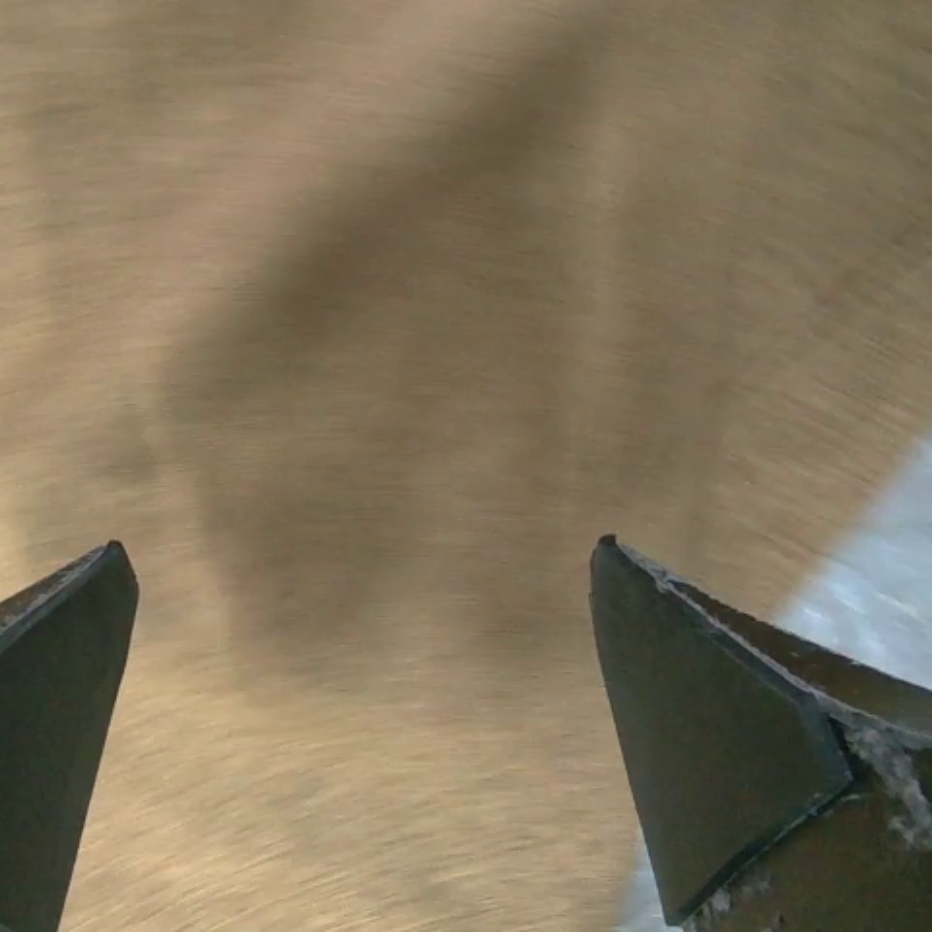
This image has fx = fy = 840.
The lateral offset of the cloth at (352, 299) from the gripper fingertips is 0.2 cm to the left.
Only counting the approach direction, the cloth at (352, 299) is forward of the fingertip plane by 6.2 cm.
